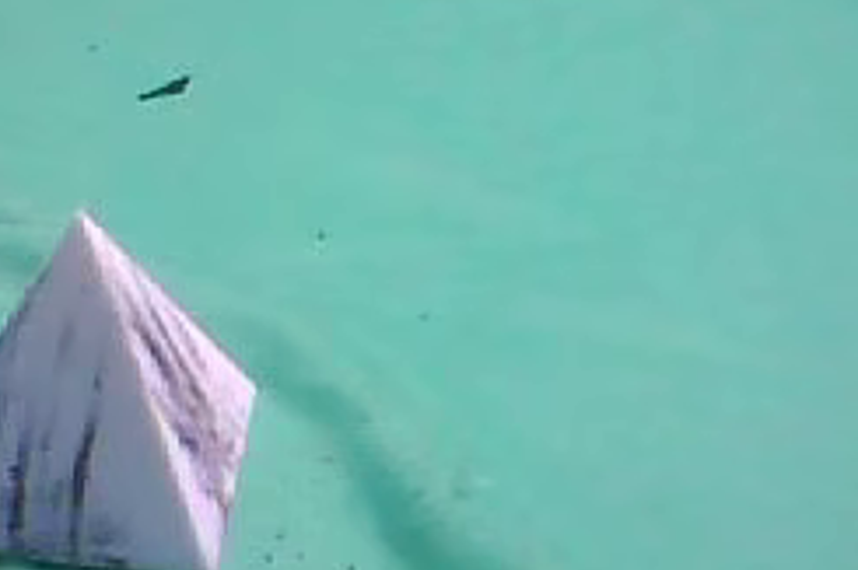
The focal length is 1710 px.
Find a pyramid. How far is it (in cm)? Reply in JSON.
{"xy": [96, 435], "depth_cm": 31.6}
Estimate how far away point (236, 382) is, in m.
0.357
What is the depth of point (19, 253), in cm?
40.1
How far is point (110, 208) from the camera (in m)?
0.420
